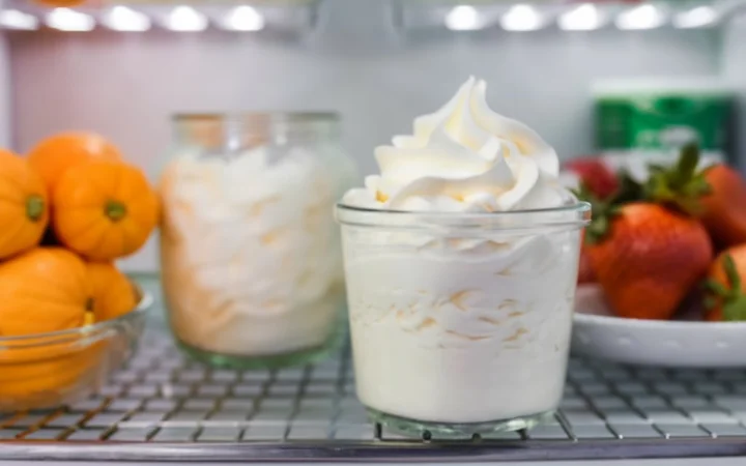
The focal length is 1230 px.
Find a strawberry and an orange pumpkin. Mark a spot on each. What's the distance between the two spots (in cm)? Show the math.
Strawberry: pixel (651, 240), depth: about 47.6 cm
Orange pumpkin: pixel (104, 209), depth: about 46.1 cm
Difference in the image plane: about 20.8 cm
Depth difference = 47.6 - 46.1 = 1.5 cm
Straight-line distance = sqrt(difference in the image plane^2 + depth difference^2) = sqrt(20.8^2 + 1.5^2) = 20.9 cm
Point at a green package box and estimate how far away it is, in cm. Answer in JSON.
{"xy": [663, 116], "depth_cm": 58.0}
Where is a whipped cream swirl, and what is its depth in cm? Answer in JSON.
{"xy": [464, 164], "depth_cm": 41.9}
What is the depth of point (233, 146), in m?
0.494
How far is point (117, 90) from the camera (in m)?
0.597
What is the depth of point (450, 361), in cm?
40.4
